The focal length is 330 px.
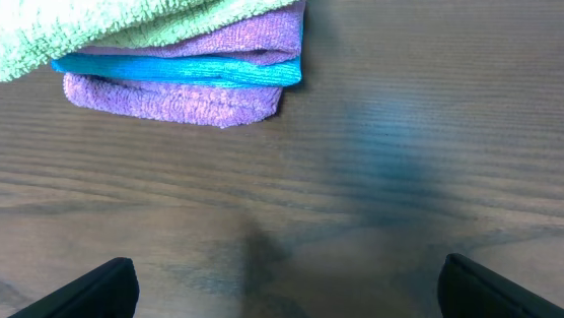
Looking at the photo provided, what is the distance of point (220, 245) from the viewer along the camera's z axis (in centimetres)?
18.3

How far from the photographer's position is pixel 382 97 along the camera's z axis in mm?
218

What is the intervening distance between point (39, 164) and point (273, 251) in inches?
6.76

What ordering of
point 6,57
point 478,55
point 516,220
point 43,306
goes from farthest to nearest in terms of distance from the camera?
point 478,55 → point 516,220 → point 6,57 → point 43,306

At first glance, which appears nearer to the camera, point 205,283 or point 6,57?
point 6,57

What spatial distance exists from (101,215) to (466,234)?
8.18 inches

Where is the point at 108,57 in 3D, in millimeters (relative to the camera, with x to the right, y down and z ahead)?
(-104, -61, 195)

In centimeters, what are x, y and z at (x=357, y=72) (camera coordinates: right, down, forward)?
(5.3, -6.0, 23.0)

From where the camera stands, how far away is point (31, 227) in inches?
7.86

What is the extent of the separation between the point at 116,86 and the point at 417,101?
0.200 m

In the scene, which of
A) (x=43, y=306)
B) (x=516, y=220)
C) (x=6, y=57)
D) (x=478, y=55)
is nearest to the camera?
(x=43, y=306)

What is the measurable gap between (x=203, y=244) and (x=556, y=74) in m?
0.248

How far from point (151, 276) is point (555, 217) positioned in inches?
8.57

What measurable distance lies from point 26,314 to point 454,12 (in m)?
0.295

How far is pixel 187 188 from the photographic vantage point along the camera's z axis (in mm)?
202

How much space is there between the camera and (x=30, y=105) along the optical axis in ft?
0.810

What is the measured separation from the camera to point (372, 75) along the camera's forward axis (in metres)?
0.227

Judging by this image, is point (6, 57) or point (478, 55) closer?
point (6, 57)

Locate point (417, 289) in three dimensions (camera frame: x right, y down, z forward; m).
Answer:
(0.067, 0.064, 0.163)

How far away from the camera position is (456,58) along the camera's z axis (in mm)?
227

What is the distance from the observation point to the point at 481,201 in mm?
180

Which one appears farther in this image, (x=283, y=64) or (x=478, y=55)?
(x=478, y=55)

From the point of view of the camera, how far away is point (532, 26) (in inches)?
9.19
